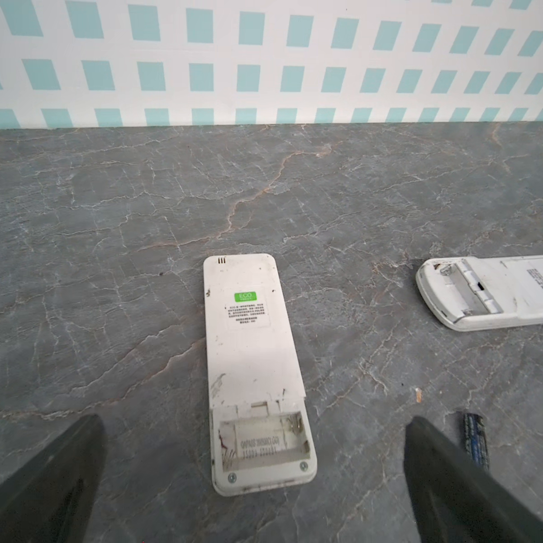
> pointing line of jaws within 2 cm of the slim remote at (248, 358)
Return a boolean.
false
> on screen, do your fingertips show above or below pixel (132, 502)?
above
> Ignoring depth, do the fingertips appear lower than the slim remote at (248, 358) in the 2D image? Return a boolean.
true
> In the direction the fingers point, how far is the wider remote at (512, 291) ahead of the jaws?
13.8 cm
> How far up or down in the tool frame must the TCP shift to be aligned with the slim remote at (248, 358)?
down 4.2 cm
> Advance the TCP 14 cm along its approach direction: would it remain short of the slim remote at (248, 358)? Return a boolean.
false
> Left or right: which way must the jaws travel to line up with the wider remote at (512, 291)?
right
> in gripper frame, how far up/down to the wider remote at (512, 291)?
down 3.7 cm
